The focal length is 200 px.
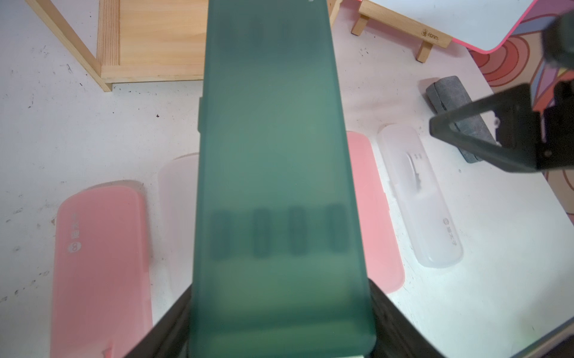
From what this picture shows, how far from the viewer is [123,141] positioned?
0.259 metres

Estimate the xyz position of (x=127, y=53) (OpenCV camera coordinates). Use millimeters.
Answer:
(-221, -158, 275)

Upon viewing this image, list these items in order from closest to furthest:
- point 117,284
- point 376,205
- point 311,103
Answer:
point 311,103 < point 117,284 < point 376,205

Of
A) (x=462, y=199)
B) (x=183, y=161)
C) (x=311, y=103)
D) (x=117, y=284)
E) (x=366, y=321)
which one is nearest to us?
(x=366, y=321)

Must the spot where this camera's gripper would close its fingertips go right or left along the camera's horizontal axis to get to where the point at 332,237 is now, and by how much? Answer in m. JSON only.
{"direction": "right", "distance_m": 0.018}

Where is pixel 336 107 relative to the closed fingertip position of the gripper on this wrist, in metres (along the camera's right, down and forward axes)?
(0.023, -0.082, 0.002)

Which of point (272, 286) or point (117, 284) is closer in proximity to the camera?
point (272, 286)

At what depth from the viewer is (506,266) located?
12.64 inches

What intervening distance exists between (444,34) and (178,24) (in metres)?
0.481

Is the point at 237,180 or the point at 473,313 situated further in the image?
the point at 473,313

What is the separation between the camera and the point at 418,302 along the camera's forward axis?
0.900ft

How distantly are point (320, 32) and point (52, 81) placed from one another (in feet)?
1.199

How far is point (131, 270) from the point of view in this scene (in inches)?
8.26

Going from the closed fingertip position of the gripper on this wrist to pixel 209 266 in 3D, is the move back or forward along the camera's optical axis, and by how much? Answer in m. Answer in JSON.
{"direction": "back", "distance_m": 0.017}

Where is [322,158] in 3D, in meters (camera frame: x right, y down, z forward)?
(0.015, -0.007, 0.091)

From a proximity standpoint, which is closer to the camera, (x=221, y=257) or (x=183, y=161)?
(x=221, y=257)

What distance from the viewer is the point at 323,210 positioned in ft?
0.279

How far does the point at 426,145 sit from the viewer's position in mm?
369

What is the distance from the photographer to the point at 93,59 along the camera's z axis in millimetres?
244

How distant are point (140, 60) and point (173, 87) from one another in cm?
4.7

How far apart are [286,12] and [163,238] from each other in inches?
9.72

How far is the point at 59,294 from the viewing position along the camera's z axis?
194 mm

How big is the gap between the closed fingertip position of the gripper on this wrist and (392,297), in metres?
0.246

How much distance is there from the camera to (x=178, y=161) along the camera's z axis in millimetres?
266

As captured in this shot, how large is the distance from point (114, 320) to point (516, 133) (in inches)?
15.21

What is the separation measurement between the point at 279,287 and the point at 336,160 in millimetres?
55

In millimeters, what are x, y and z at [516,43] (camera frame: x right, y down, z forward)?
(537, -293, 470)
